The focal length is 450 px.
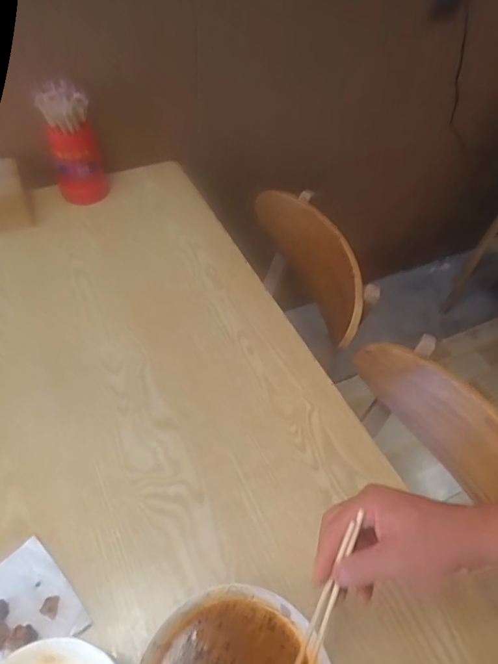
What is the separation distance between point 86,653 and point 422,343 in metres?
0.628

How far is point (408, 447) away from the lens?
1.299 m

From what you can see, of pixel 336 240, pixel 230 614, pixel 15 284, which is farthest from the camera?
pixel 336 240

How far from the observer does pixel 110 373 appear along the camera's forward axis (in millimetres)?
697

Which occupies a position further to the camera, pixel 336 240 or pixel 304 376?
pixel 336 240

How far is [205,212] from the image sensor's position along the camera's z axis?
916mm

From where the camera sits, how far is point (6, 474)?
1.971ft

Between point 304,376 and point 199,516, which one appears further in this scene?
point 304,376

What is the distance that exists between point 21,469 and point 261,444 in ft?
1.066

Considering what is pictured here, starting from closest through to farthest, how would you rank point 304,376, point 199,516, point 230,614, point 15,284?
1. point 230,614
2. point 199,516
3. point 304,376
4. point 15,284

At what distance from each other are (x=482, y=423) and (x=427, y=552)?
43.5 cm

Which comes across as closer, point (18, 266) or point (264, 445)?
point (264, 445)

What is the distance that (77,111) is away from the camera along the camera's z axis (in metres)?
0.792

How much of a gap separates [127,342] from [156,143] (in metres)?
0.664

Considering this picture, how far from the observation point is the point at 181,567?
0.544 meters

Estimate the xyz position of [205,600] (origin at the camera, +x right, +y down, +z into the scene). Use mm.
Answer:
(-48, 297, 499)

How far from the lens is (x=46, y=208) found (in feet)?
2.989

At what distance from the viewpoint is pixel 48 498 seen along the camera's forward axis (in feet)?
1.905

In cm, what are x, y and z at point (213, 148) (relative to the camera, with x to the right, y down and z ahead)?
(-8.5, -44.0, 108.0)

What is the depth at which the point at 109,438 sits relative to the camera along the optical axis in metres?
0.630

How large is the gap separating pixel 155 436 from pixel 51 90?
62.3 cm

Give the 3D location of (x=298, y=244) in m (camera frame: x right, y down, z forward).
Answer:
(0.113, -0.198, 1.023)

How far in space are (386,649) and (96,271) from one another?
707 mm
